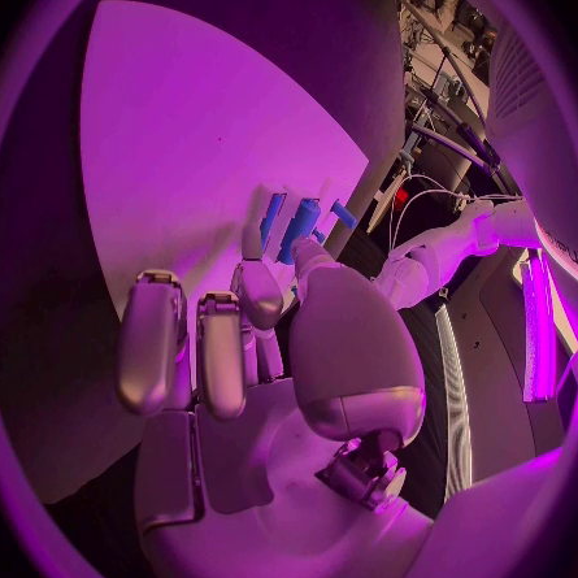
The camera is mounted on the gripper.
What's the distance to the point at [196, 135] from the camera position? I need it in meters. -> 0.06
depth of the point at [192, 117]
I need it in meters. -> 0.06
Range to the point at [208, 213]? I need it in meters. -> 0.10
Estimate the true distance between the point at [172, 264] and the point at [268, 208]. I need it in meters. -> 0.09
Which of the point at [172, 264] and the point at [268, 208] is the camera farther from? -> point at [268, 208]
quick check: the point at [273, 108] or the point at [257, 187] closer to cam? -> point at [273, 108]
